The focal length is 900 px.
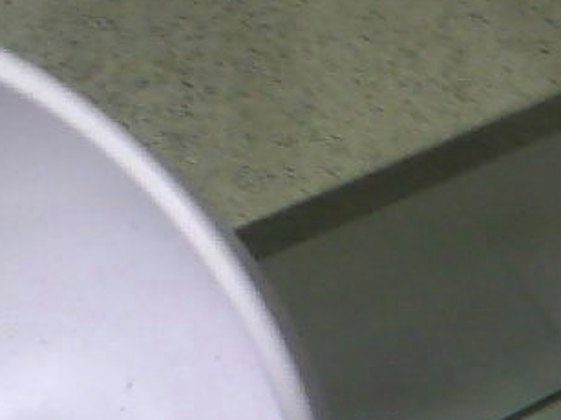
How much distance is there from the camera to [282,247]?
437 mm

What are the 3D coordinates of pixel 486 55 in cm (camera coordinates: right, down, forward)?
(10.2, -7.6, 44.8)

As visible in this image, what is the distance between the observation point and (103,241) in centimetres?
15.4

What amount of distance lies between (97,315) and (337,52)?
1.041ft

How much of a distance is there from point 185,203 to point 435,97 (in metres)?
0.34

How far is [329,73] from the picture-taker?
0.45 m

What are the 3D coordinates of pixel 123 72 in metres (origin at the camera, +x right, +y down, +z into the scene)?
(-0.078, -0.068, 0.463)

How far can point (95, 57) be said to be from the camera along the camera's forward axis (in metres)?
0.47

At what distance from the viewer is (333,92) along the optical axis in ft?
1.46

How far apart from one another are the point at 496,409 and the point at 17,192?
2.979ft

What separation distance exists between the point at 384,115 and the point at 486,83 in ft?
0.17

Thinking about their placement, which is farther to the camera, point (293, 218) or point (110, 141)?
point (293, 218)

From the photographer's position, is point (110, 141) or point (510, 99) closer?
point (110, 141)

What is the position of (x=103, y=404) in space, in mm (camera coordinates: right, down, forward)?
(-32, 35, 163)

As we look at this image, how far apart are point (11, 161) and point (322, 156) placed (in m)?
0.28

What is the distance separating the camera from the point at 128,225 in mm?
149

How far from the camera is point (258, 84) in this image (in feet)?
1.48

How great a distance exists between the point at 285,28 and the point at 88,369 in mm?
330

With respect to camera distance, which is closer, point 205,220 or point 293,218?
point 205,220

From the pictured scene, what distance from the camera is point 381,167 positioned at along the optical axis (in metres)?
0.42

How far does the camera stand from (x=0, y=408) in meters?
0.17
